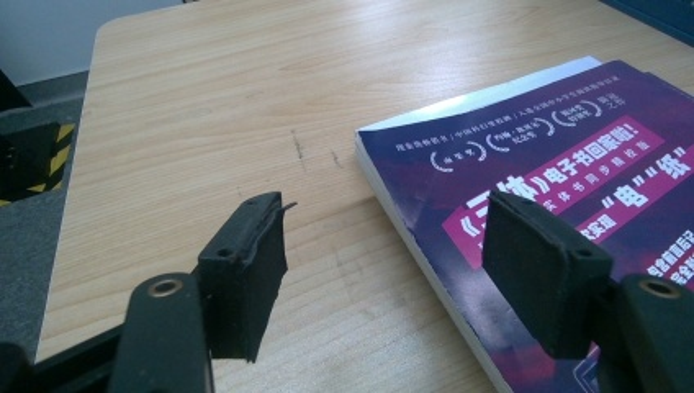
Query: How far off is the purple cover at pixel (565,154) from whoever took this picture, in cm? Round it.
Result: Around 18 centimetres.
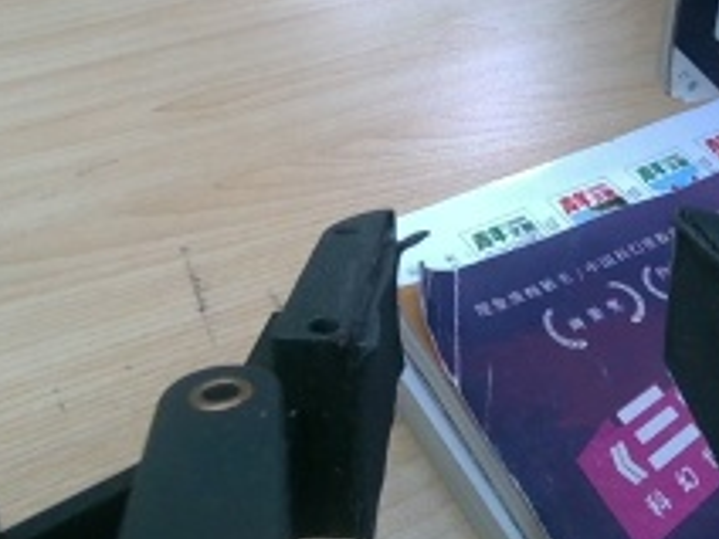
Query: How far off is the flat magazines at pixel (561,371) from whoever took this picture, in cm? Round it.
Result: Around 18 centimetres.
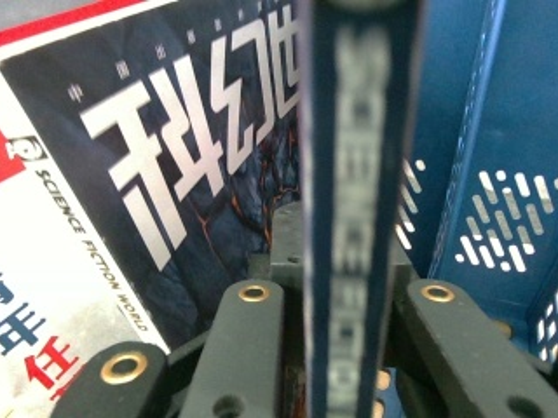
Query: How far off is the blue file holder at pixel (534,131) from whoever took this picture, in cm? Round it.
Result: Around 21 centimetres.
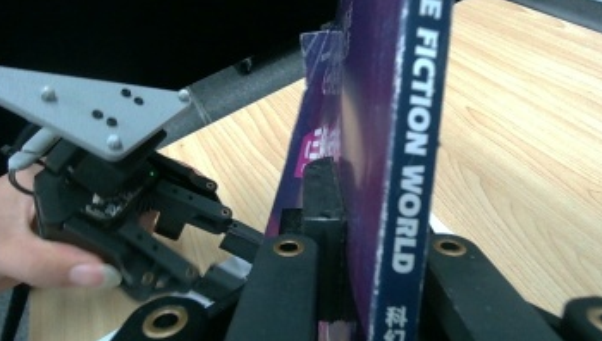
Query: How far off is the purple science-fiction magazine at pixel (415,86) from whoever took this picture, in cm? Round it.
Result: Around 5 centimetres.
